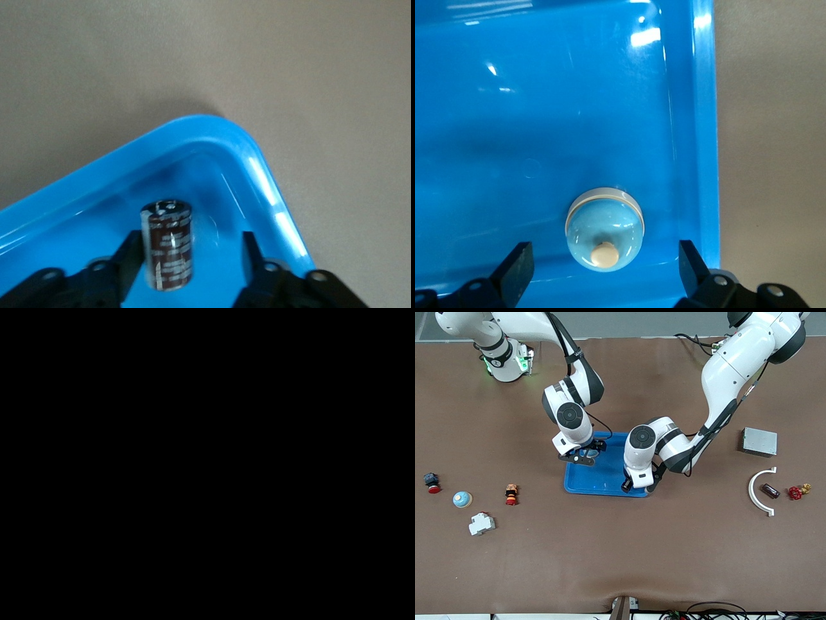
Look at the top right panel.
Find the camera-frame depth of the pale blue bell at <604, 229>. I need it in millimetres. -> 174 millimetres
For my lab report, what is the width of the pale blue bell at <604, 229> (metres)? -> 0.060 metres
